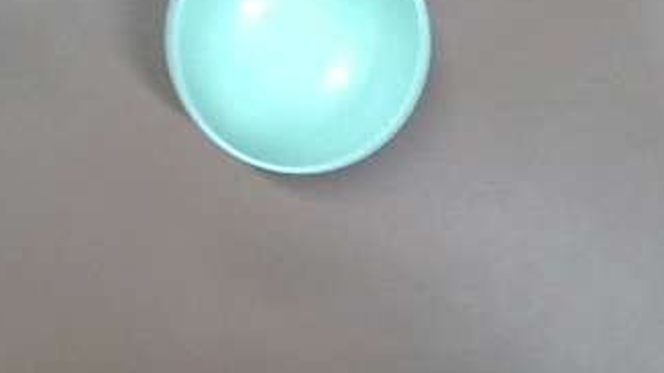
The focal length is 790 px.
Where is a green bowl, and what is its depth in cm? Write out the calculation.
Pixel: (298, 43)
Opposite edges: (166, 39), (428, 39)
Apparent size = 428 - 166 = 262 px
Physical size ≈ 13.7 cm
Distance = focal length × physical size / apparent size = 790 × 13.7 / 262 = 41.3 cm
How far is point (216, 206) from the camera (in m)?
0.477
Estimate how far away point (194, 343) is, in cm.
48.9
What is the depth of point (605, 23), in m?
0.480
